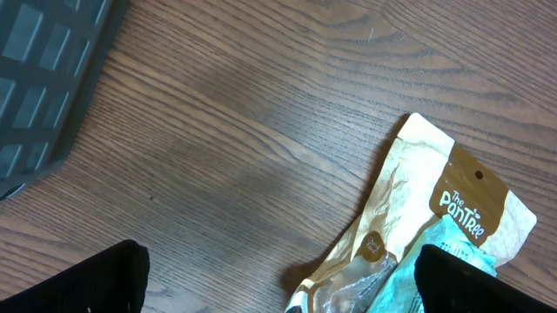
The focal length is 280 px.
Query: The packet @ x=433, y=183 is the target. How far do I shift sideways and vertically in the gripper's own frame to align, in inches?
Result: right: 4.8, down: 1.8
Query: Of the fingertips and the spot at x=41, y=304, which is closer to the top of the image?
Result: the fingertips
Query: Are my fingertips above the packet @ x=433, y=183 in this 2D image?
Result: no
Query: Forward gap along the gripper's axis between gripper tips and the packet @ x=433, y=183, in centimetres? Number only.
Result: 12.0
